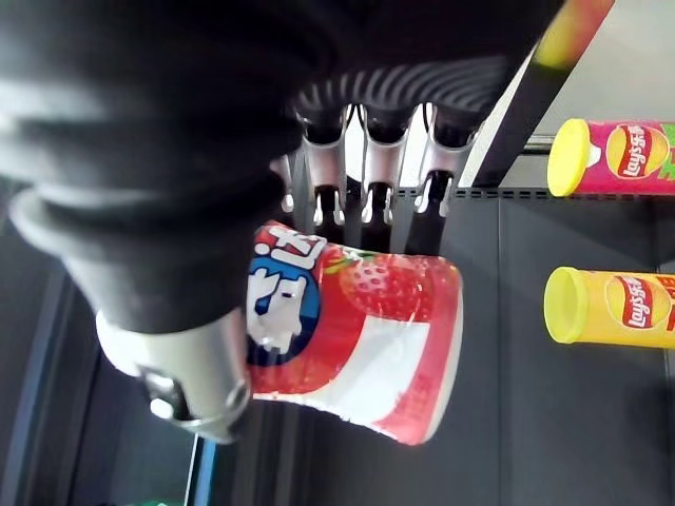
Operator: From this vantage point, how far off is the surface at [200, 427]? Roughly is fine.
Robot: Its depth is about 78 mm.
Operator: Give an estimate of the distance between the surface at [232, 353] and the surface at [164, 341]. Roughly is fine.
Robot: Roughly 16 mm.
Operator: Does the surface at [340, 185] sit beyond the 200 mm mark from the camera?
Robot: no
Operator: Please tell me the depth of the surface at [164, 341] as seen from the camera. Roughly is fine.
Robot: About 63 mm.
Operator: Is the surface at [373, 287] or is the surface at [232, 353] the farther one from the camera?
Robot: The surface at [373, 287] is the more distant one.
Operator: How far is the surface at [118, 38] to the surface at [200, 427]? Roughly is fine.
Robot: roughly 79 mm
